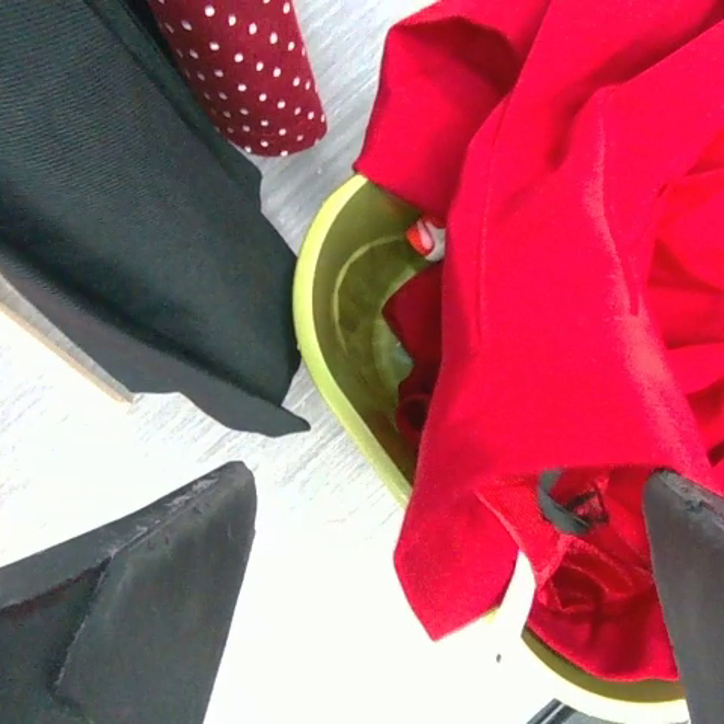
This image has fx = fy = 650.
If the image were mirrored left to right before planning, on which side, left or right, would the dark red polka-dot garment seen at 234,38 appear? Answer: Right.
Hit the black garment seen at 12,104 from its right side, as seen in the image: would it move toward the picture's middle? Answer: No.
